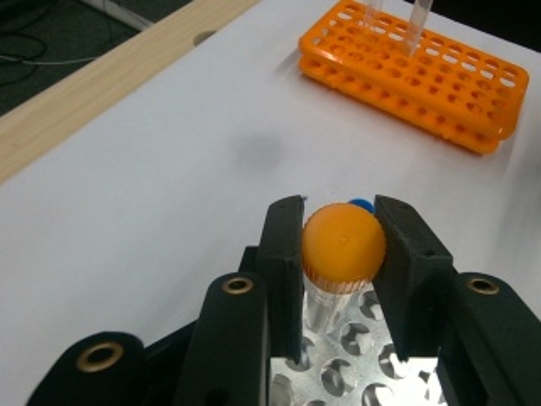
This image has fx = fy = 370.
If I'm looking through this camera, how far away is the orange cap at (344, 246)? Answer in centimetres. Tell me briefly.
The depth of the orange cap at (344, 246) is 8.7 cm.
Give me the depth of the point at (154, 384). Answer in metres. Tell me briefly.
The distance from the camera to the point at (154, 384) is 0.063 m.
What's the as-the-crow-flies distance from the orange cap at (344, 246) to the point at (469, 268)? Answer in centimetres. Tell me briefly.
The straight-line distance between the orange cap at (344, 246) and the point at (469, 268) is 27.4 cm.
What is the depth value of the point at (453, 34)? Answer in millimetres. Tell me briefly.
In this image, the depth of the point at (453, 34) is roughly 500 mm.
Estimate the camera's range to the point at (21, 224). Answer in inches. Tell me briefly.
From the lens, the point at (21, 224) is about 12.5 in away.
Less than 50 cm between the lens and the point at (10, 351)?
yep
